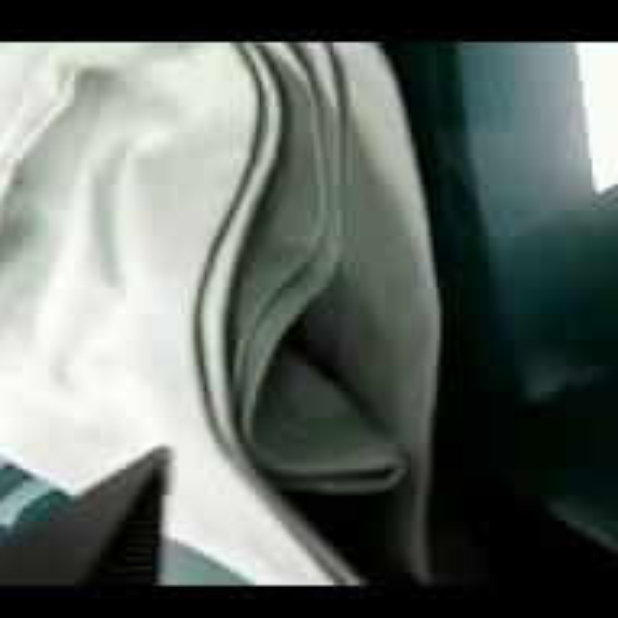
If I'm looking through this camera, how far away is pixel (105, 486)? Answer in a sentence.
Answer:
Measured from the camera, pixel (105, 486) is 136 mm away.
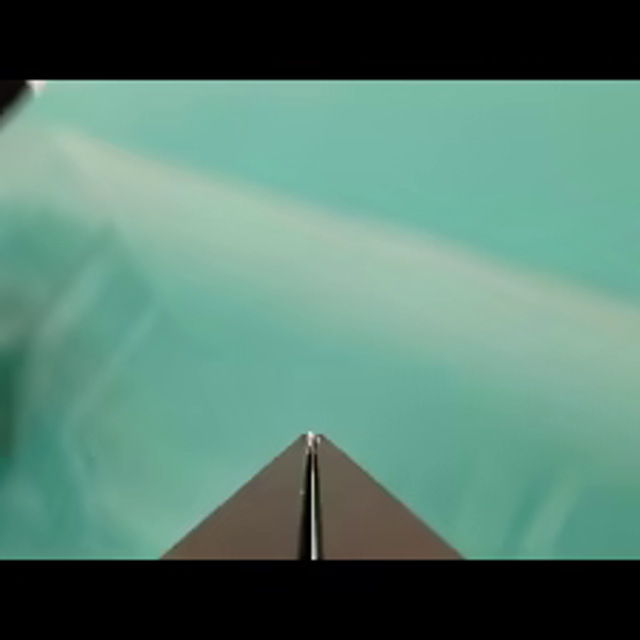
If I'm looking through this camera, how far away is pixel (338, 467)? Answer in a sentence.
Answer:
Measured from the camera, pixel (338, 467) is 143 mm away.
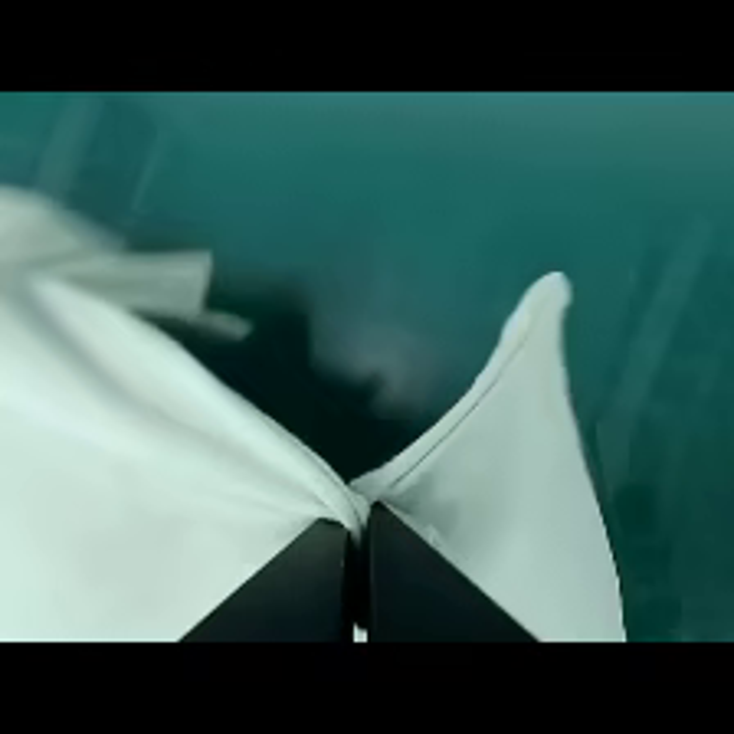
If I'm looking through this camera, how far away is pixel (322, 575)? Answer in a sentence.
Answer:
Measured from the camera, pixel (322, 575) is 124 mm away.
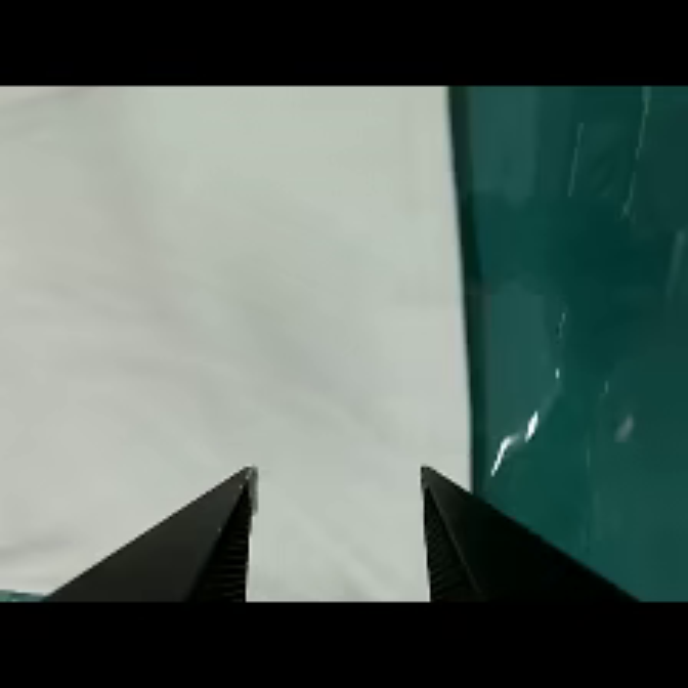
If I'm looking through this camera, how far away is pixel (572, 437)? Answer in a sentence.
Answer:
Measured from the camera, pixel (572, 437) is 251 mm away.
